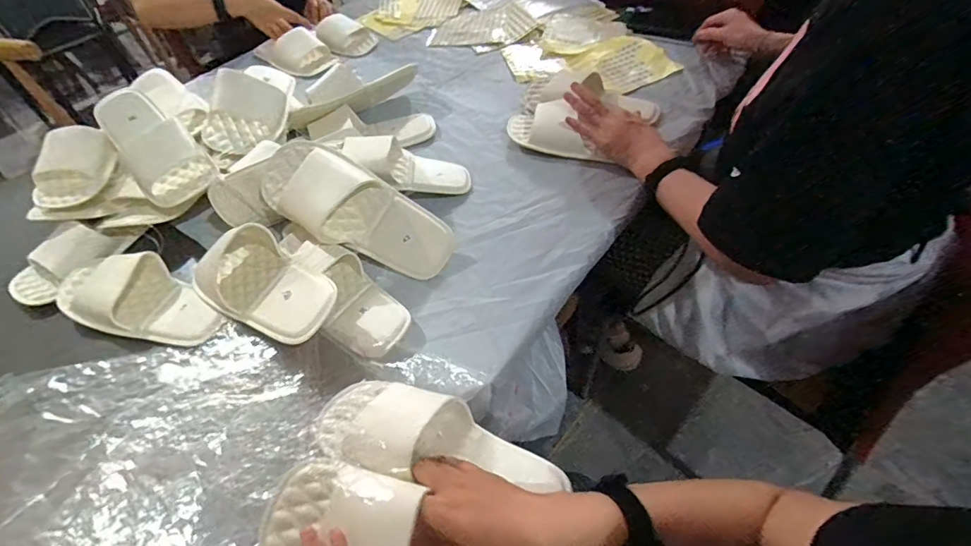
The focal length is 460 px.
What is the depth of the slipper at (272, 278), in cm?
57.1
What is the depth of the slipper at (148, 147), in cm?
66.3
